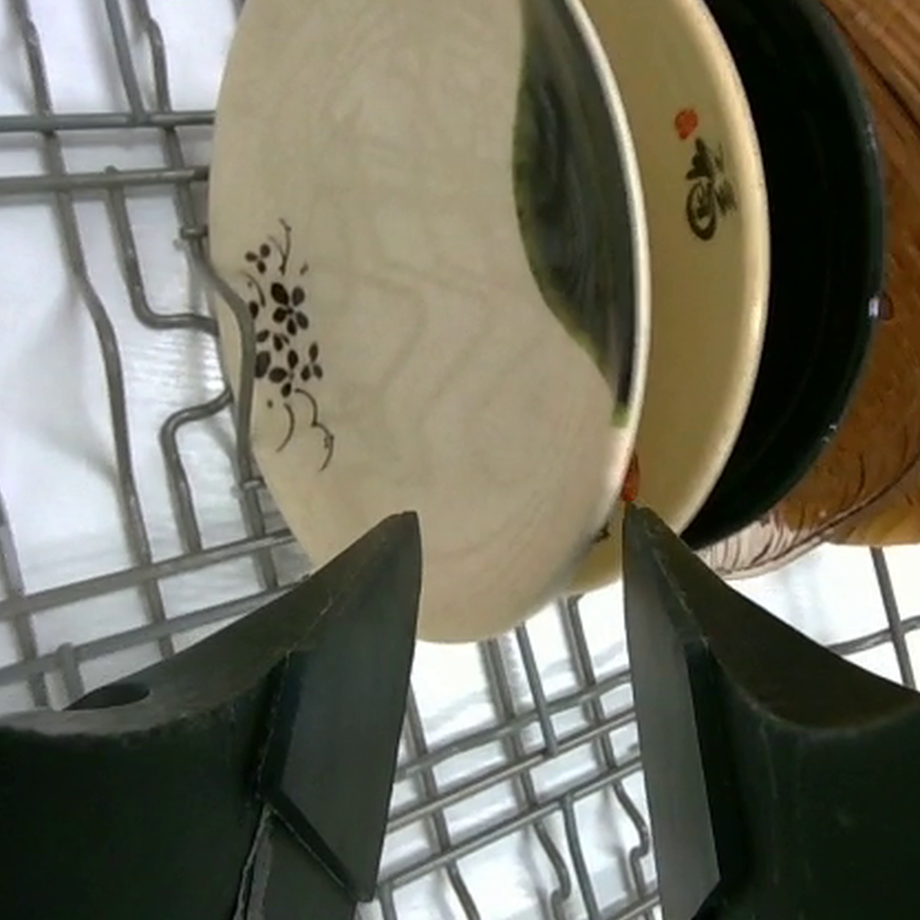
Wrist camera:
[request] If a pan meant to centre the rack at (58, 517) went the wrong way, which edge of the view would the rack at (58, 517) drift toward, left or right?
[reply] left
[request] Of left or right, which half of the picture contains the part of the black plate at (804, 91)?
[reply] right
